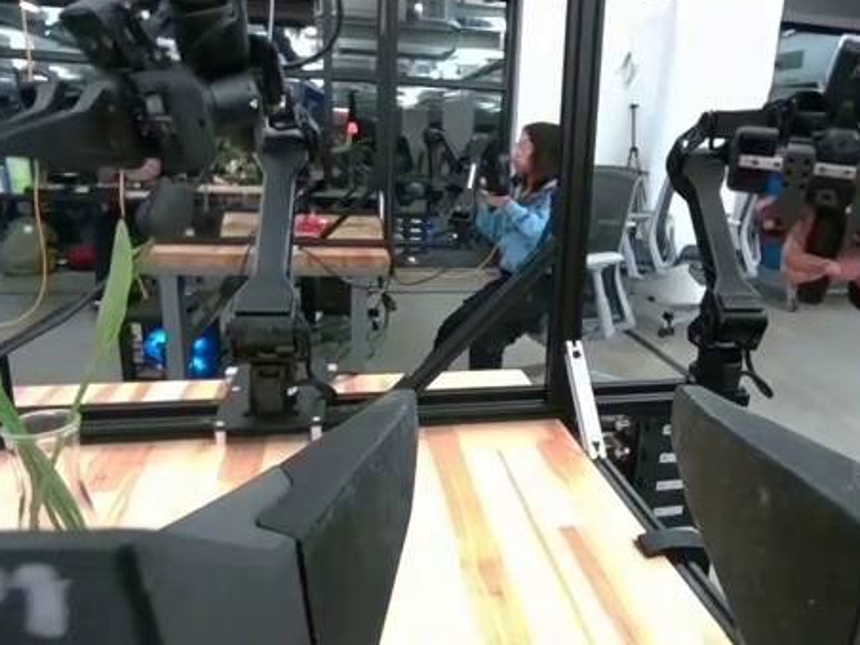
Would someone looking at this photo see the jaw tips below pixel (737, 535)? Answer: No.
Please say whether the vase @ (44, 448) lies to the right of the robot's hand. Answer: no
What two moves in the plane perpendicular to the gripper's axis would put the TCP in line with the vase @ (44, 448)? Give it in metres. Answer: Shift 0.317 m left and 0.175 m down.
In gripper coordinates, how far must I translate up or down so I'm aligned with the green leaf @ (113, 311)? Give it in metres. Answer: You'd move 0.093 m down.
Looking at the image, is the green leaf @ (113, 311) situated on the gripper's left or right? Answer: Looks like left.
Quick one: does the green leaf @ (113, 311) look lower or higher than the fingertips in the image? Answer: The green leaf @ (113, 311) is higher in the image.
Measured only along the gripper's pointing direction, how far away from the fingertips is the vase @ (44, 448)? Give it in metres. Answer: Approximately 0.259 m.
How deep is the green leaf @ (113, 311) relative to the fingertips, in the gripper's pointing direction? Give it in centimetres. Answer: 30.4 cm in the pointing direction.
